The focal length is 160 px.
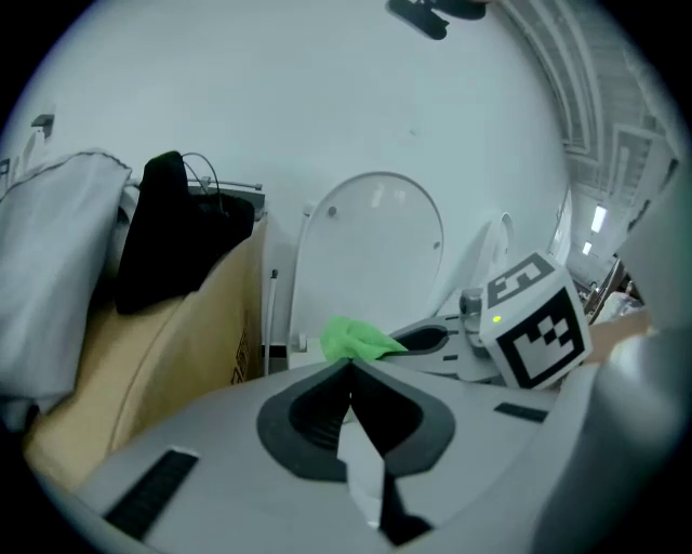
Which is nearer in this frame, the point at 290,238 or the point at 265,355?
the point at 290,238

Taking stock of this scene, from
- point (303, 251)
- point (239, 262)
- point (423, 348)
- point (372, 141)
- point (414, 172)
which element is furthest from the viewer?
point (414, 172)

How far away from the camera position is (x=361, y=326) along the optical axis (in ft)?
0.550

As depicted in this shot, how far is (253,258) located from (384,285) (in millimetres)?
311

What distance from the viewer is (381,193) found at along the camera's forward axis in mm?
285

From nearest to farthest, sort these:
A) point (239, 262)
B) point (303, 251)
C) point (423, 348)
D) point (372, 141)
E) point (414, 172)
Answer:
1. point (423, 348)
2. point (239, 262)
3. point (303, 251)
4. point (372, 141)
5. point (414, 172)

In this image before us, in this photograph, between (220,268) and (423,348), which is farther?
(423,348)

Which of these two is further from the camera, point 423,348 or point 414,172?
point 414,172

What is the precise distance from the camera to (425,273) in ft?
1.303

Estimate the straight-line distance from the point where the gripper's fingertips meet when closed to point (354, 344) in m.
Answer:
0.048

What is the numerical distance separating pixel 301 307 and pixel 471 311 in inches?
11.58

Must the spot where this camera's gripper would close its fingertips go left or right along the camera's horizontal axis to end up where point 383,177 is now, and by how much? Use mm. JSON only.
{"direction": "right", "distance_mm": 61}

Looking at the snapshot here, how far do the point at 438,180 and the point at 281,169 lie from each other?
56.1 centimetres

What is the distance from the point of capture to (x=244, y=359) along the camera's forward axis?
1.000 feet

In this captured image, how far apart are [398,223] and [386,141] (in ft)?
1.119

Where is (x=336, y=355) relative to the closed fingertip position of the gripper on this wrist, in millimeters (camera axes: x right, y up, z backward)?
(-18, -29, -54)

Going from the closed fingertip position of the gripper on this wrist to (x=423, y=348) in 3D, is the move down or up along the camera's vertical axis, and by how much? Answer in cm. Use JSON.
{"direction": "down", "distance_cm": 3.0}

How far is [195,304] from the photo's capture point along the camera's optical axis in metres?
0.103

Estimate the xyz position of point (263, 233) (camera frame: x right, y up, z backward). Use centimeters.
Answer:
(-23.3, 12.5, -41.9)

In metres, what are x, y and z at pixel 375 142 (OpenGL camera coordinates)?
(0.091, 0.425, -0.420)

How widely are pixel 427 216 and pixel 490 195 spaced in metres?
0.688

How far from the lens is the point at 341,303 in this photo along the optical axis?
0.359 metres

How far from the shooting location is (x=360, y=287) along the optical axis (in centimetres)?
35.7

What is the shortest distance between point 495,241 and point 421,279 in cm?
56.7

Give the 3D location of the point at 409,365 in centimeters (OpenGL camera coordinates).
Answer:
(5.5, -7.6, -12.8)

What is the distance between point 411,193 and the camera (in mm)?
301

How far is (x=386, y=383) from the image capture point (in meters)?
0.071
